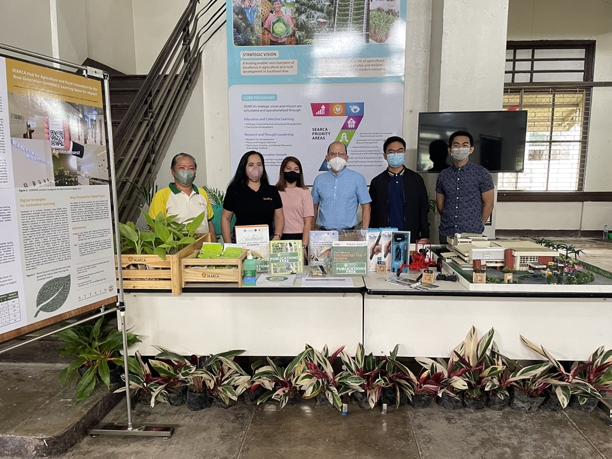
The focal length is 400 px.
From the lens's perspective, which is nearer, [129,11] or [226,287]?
[226,287]

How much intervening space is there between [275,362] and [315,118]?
2.87m

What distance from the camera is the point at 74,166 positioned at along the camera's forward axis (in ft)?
5.78

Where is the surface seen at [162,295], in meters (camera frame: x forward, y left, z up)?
(2.20, 0.78, -0.36)

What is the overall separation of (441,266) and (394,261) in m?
0.32

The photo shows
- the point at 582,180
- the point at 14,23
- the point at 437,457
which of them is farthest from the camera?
the point at 582,180

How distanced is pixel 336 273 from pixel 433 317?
58 centimetres

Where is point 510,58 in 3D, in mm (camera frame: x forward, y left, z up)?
(7773, -3940, 3278)

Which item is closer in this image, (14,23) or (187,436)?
(187,436)

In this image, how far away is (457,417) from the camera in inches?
84.4

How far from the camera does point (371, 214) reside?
3426mm

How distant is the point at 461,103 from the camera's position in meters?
4.02

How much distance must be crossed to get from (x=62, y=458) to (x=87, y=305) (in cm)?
73

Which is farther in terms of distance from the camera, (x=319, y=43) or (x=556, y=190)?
(x=556, y=190)

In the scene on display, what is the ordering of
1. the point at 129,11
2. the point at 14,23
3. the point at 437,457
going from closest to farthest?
the point at 437,457 → the point at 14,23 → the point at 129,11

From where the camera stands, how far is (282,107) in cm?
448

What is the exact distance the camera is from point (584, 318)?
2072 millimetres

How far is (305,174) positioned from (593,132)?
6.62 metres

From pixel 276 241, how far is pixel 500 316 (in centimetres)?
130

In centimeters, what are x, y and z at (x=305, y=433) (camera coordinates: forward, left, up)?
(203, 0, -102)

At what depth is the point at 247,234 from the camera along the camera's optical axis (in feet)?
8.11

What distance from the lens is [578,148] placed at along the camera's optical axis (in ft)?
26.2

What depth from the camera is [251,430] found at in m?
2.06
